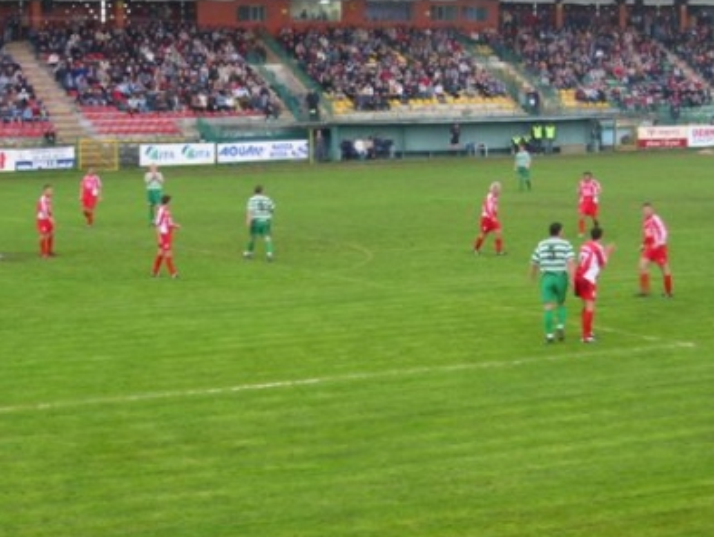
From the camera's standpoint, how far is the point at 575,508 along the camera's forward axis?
14316 mm

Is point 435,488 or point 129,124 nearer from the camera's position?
point 435,488

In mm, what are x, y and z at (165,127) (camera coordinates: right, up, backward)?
(-9166, 6734, -72392)

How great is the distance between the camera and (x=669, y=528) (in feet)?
45.0

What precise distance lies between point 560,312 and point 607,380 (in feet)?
10.8

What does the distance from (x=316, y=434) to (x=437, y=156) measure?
60.8m

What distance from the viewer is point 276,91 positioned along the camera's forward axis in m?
78.4

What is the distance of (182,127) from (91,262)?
39.2 meters

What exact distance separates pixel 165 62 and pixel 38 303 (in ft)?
169

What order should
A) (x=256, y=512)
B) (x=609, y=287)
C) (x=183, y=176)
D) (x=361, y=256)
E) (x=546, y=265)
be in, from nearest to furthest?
(x=256, y=512), (x=546, y=265), (x=609, y=287), (x=361, y=256), (x=183, y=176)

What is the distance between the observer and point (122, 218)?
147 feet

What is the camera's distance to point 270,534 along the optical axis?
534 inches

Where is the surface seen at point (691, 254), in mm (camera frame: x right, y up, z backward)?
(7575, 313, -34789)

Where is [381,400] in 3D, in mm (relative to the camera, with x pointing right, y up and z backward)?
(306, -1653, -19210)

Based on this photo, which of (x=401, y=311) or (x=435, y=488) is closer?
(x=435, y=488)

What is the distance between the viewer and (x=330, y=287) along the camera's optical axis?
2971 centimetres

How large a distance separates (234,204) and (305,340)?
26358 millimetres

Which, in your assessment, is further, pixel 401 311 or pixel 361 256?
pixel 361 256

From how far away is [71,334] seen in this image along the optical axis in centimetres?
2435

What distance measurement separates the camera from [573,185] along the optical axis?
57.2 metres

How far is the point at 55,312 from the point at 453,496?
1347 centimetres

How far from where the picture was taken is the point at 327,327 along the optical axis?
24.9 metres

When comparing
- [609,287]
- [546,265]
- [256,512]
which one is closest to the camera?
[256,512]
